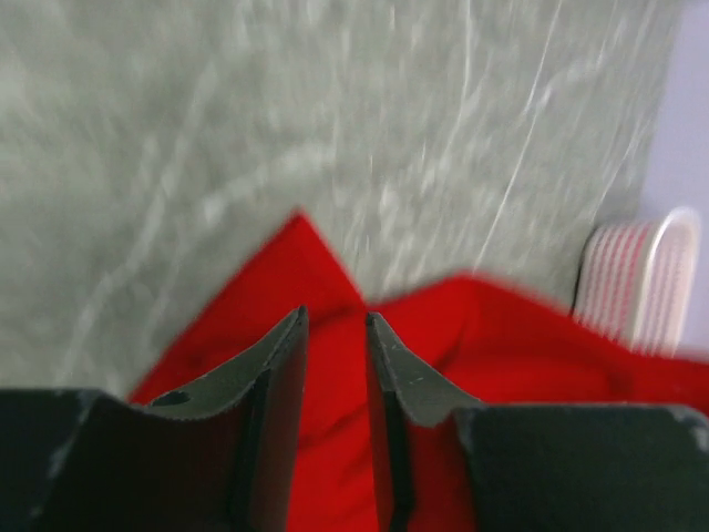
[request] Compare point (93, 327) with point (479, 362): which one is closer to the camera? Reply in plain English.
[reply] Point (93, 327) is closer to the camera.
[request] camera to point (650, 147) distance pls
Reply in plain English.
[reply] Its depth is about 69.1 centimetres.
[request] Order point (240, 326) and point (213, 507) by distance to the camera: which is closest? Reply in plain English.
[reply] Point (213, 507) sits closer.
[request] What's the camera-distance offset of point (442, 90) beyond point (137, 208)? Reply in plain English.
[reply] Depth difference is 13.0 centimetres.
